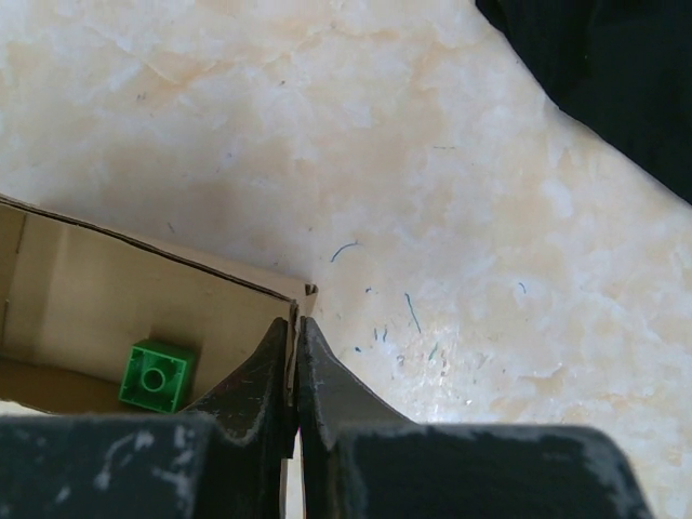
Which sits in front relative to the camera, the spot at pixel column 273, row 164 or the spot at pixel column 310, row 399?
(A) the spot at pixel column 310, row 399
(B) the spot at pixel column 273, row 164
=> A
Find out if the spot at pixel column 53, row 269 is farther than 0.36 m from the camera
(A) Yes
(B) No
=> B
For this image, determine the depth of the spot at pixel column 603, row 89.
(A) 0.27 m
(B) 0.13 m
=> A
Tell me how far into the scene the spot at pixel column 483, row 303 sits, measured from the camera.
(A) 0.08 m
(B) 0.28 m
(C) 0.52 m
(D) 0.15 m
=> B
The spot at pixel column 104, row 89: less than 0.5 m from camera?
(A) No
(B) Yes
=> B
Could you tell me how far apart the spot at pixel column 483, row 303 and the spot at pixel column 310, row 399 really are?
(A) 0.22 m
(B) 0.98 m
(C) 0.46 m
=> A
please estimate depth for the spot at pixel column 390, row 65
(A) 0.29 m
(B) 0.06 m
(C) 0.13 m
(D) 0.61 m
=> A
